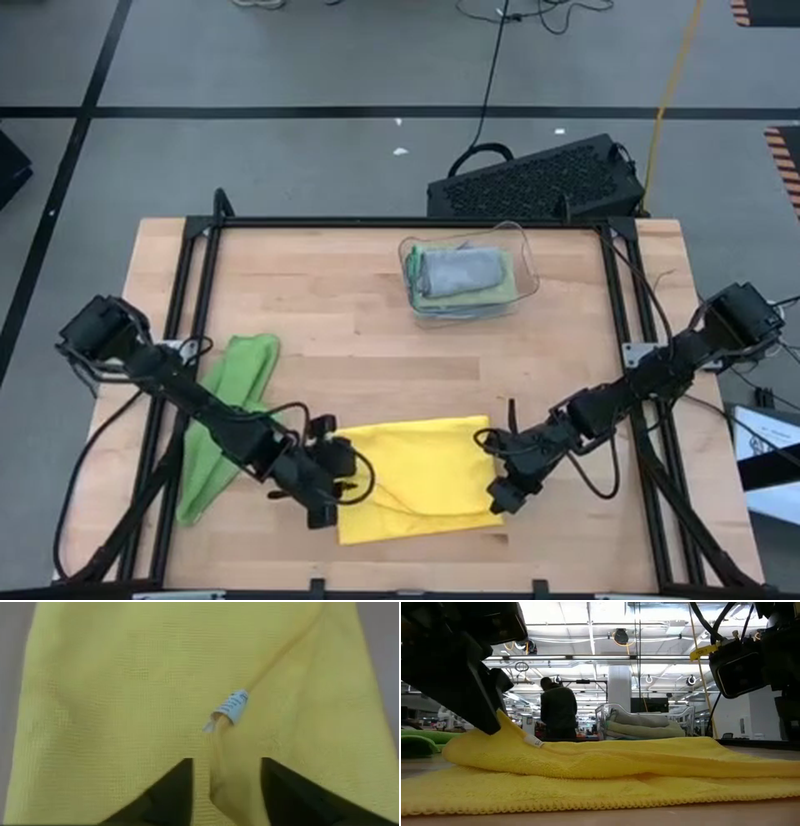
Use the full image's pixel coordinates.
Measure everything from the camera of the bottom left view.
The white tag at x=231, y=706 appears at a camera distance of 0.143 metres.
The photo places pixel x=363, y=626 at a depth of 0.178 metres.
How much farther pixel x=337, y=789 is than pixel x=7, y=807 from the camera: 0.023 metres.
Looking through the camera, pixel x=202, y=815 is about 0.125 metres away.
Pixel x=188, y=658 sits 0.156 metres from the camera.
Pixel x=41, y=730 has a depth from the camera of 0.126 metres.
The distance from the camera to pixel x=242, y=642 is 0.163 metres.
